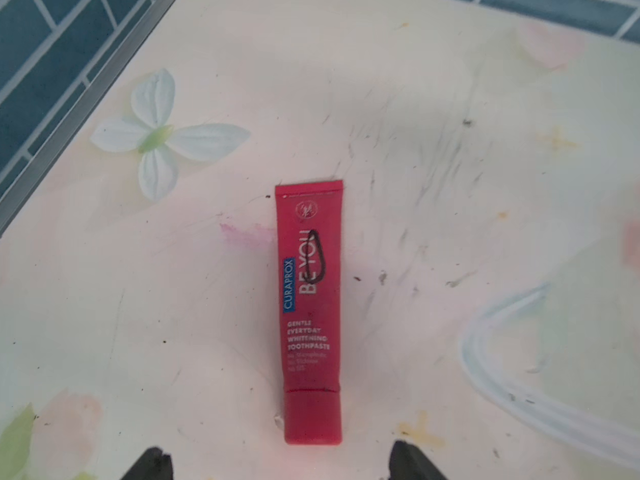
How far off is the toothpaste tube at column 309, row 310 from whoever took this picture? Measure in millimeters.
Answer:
~195 mm.
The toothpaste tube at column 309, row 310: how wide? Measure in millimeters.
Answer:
~35 mm.
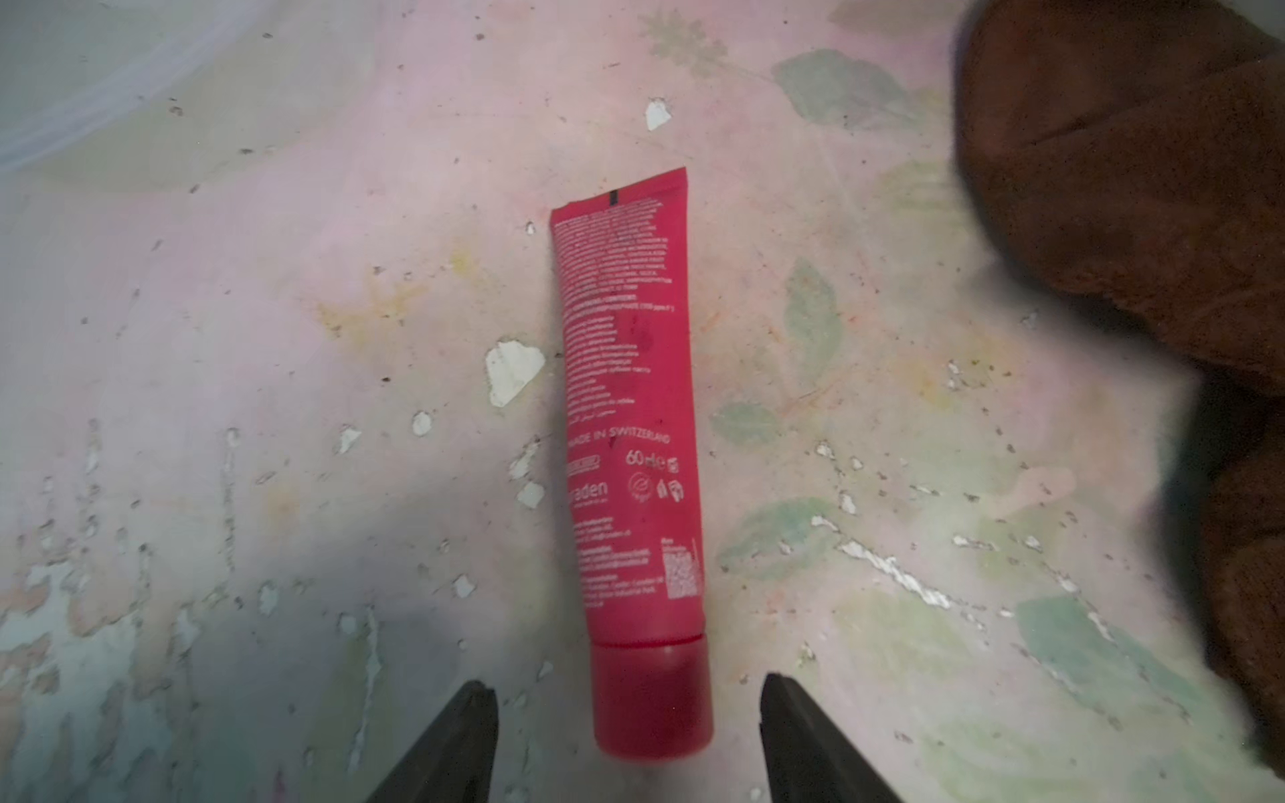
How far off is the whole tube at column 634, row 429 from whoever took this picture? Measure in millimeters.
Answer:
~108 mm.
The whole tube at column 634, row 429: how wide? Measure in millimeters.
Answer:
~33 mm.
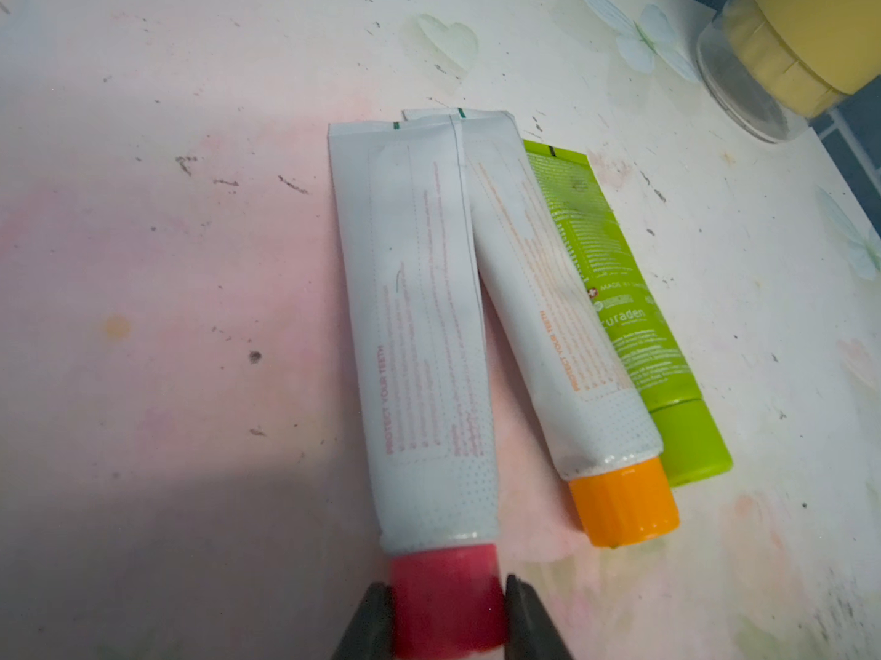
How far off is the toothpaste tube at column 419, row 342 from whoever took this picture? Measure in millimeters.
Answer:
~112 mm.
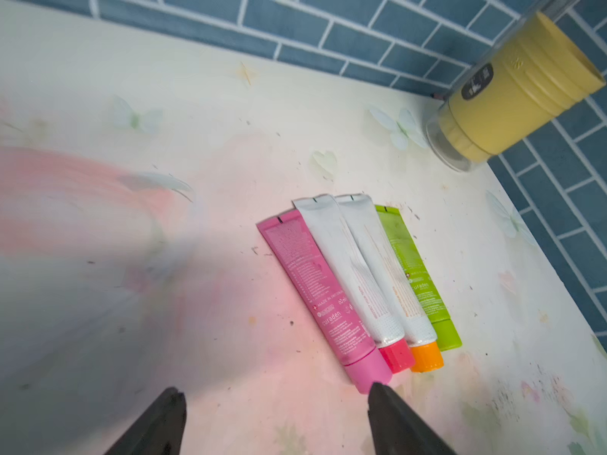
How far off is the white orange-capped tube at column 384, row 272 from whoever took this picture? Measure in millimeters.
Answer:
~234 mm.
